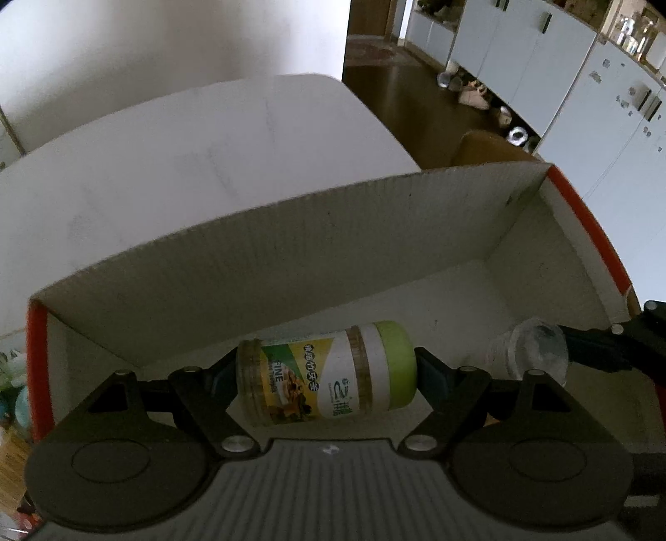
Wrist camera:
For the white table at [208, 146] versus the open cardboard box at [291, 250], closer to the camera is the open cardboard box.
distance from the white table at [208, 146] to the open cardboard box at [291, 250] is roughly 18.2 cm
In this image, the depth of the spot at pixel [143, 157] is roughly 24.8 cm.
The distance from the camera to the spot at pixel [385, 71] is 187.9 cm.
